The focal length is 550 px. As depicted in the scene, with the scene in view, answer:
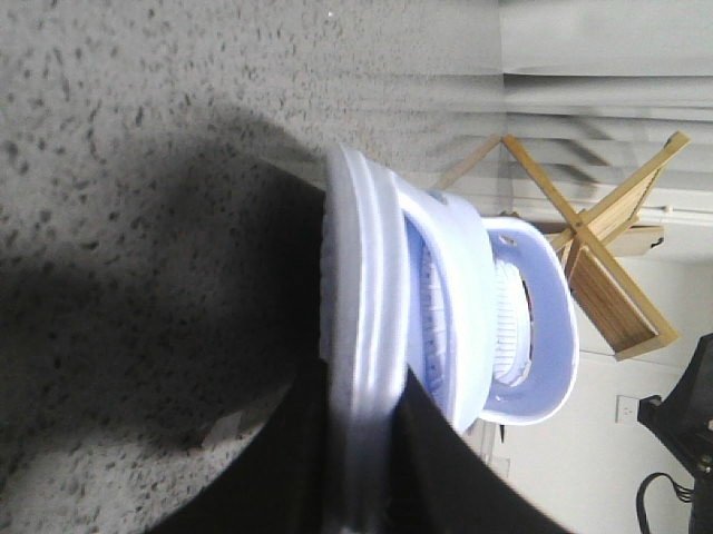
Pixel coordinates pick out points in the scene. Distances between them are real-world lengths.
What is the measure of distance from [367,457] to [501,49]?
740 millimetres

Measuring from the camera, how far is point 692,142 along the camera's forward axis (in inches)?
39.46

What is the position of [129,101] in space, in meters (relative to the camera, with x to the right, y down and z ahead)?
(-0.048, -0.030, 0.117)

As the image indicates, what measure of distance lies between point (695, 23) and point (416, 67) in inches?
20.27

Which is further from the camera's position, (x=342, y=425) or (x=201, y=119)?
(x=201, y=119)

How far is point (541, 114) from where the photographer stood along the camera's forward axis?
1.019 meters

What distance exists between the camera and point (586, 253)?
897 mm

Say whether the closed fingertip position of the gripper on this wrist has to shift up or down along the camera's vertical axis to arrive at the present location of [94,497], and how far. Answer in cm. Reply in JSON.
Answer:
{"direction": "down", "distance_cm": 2.2}

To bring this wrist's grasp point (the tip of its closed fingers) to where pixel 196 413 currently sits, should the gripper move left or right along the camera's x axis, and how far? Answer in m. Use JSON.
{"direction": "left", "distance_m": 0.045}

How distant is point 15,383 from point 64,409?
0.55 inches

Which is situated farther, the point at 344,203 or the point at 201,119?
the point at 201,119

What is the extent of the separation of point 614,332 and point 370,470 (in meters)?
1.096

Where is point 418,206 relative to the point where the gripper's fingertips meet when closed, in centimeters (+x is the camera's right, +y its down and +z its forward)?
(1.6, -4.3, 2.7)

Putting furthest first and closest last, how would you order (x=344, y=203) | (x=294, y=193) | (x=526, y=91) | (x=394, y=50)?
(x=526, y=91) → (x=394, y=50) → (x=294, y=193) → (x=344, y=203)

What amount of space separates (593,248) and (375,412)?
33.77 inches

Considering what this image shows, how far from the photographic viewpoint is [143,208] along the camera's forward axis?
0.409ft

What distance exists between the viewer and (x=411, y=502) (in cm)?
7.6

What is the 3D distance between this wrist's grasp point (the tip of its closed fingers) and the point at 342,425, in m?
0.025

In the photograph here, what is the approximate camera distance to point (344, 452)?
91 mm

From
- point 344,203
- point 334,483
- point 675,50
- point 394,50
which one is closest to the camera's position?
point 334,483

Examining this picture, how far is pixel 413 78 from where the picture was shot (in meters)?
0.335

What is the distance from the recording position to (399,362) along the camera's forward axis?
0.315 ft

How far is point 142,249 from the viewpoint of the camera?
12.6 cm

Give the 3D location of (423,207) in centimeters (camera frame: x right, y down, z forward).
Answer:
(1.8, -1.0, 14.7)

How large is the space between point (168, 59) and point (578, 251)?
89.6 cm

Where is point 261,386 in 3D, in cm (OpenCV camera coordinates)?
(-3.3, 4.9, 19.0)

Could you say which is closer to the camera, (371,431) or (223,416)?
(371,431)
